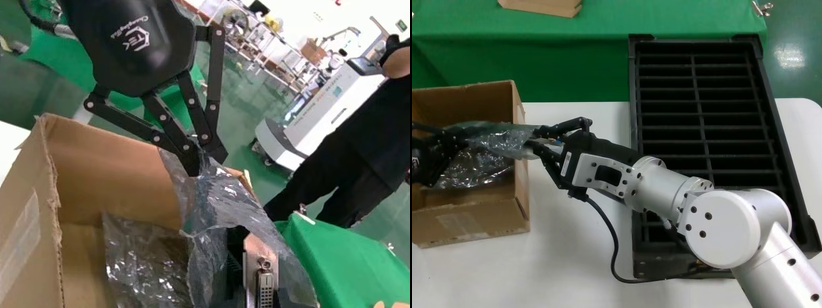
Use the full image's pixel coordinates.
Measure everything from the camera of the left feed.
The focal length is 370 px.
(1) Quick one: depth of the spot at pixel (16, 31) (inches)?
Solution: 92.2 in
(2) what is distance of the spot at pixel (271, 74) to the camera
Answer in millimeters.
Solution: 5968 mm
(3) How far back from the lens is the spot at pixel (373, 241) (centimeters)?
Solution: 125.4 cm
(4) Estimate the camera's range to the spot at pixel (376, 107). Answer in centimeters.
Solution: 151.9 cm
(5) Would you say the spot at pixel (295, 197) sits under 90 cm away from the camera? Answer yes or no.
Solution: no
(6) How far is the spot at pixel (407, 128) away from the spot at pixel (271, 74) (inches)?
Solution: 185.1 in
